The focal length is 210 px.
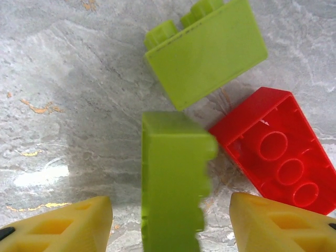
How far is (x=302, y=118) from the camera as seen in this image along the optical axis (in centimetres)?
7.8

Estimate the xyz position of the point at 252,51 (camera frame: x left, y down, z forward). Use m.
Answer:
(-0.024, -0.022, 0.059)

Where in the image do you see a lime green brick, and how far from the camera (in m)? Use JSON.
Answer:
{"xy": [173, 173], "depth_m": 0.064}

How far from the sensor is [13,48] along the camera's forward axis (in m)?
0.077

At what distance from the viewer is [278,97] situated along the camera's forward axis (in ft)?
0.256

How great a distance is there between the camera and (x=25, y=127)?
86 mm

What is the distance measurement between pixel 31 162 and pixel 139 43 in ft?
0.229

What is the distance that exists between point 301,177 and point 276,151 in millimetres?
19

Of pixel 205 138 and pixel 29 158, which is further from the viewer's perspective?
pixel 29 158

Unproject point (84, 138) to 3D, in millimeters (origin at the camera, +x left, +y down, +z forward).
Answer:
(37, 6, 91)

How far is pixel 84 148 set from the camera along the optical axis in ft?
0.302

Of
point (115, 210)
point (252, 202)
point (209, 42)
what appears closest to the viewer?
point (209, 42)

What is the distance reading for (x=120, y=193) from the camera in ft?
0.331

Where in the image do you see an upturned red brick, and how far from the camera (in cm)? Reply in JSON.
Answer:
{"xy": [273, 152], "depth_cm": 8.2}

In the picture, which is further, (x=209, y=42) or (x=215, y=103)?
(x=215, y=103)

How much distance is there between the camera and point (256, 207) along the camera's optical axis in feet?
0.246

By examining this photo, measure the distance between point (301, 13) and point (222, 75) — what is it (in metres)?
0.062

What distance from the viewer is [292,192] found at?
8.8cm
